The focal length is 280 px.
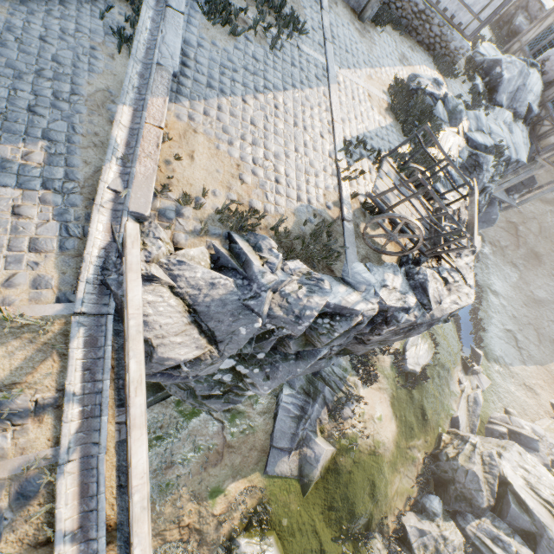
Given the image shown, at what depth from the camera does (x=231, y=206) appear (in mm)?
4875

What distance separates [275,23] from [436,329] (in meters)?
20.2

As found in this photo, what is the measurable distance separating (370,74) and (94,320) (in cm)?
1035

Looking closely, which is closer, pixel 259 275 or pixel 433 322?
pixel 259 275

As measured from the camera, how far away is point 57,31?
5.37 m

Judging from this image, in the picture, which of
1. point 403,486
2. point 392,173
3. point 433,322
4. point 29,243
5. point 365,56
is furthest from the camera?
point 403,486

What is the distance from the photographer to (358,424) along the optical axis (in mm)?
12953

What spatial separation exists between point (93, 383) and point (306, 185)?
501 cm

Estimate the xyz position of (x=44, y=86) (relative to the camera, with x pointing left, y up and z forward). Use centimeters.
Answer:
(389, 318, 464)

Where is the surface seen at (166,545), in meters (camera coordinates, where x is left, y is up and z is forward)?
(3.23, -7.88, 8.12)

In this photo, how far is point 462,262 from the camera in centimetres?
723

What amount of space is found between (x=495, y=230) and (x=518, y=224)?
11.3ft

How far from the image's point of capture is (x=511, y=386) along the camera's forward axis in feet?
76.0

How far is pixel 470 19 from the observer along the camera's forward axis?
11062 mm

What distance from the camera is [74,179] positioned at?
13.5ft

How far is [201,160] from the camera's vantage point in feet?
16.0

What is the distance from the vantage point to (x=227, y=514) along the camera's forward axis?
902 centimetres

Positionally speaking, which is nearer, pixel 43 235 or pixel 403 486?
pixel 43 235

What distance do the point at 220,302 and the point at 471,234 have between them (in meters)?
4.83

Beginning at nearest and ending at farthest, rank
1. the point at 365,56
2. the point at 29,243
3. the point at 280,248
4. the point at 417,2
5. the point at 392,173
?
the point at 29,243 < the point at 280,248 < the point at 392,173 < the point at 365,56 < the point at 417,2

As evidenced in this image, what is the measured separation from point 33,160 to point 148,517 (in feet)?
15.4

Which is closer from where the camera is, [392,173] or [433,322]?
[392,173]

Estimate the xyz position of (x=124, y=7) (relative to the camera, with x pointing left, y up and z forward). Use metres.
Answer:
(3.71, 6.54, 6.72)
